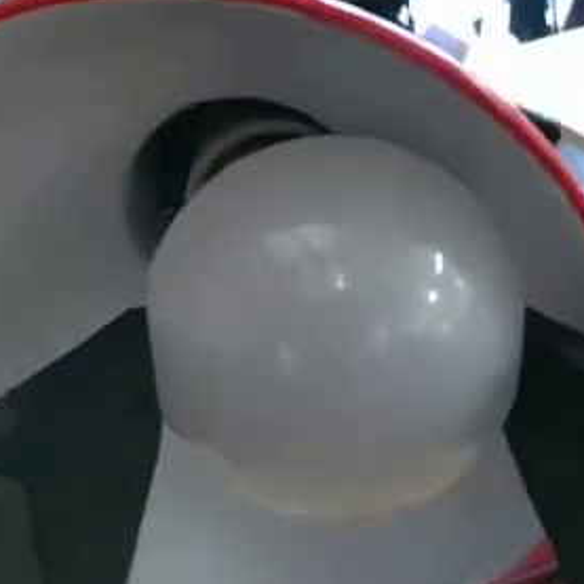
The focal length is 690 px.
I want to know how far the lightbulb seen at (334, 306) is from the camera.

8.7 cm

Looking at the picture, what's the actual width of the lightbulb seen at (334, 306)?

5.1 cm

